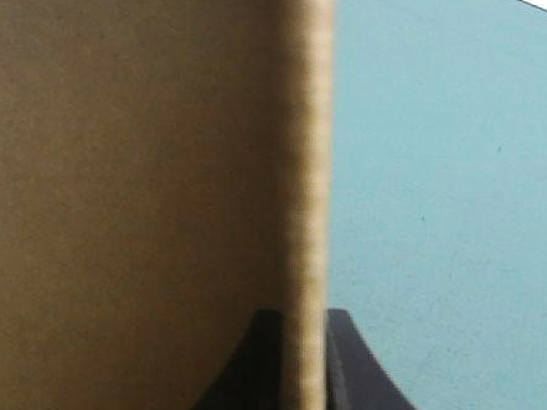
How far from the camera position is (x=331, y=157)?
16.86 inches

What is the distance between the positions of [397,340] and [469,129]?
0.559 ft

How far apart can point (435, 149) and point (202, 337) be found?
0.318m

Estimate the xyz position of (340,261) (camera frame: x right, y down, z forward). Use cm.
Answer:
(4.5, 3.8, 40.6)

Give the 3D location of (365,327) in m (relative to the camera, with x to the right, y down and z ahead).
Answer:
(0.060, 0.080, 0.397)

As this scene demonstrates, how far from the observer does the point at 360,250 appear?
1.352 feet

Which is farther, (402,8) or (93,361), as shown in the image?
(402,8)

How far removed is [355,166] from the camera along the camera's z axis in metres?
0.430

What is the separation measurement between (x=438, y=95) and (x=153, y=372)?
352 mm

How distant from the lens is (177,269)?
167mm

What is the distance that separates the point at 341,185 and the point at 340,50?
0.108 m

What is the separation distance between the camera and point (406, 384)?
39.2 centimetres

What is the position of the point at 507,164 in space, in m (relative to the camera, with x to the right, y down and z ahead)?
(0.176, -0.031, 0.455)

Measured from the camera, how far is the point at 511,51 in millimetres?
486

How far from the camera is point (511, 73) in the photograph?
479 millimetres

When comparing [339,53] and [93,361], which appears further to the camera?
[339,53]

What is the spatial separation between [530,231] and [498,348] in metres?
0.091

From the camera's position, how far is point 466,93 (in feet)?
1.529

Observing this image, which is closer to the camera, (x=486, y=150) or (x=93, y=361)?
(x=93, y=361)

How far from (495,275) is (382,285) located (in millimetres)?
85

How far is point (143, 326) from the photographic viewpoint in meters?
0.171
